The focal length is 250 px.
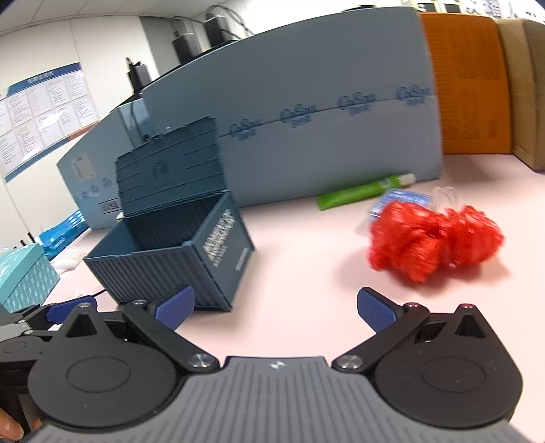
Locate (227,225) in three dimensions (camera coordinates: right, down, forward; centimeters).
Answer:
(-5.7, -0.1, 29.2)

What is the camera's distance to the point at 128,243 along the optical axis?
0.38 m

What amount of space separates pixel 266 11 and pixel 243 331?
4.40m

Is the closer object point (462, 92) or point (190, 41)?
point (462, 92)

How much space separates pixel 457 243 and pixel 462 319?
0.520 ft

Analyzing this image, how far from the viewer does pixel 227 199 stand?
0.30 metres

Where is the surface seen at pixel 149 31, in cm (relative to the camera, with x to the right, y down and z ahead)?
(-178.8, -273.9, 243.4)

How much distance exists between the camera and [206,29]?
37.5 centimetres

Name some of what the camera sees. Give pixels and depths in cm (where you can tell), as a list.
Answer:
- green tube [360, 193]: 36.9 cm
- teal box [23, 275]
- small blue pack [396, 198]

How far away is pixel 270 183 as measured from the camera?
1.403 feet

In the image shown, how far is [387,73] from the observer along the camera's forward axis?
28.2cm

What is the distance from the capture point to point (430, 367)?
4.5 centimetres

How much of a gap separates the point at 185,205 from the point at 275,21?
4.13 meters

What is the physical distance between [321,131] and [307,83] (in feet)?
0.25

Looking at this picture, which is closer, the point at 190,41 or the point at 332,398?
the point at 332,398

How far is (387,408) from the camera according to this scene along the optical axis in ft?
0.12

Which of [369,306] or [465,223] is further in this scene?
[465,223]

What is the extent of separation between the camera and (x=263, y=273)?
0.999ft
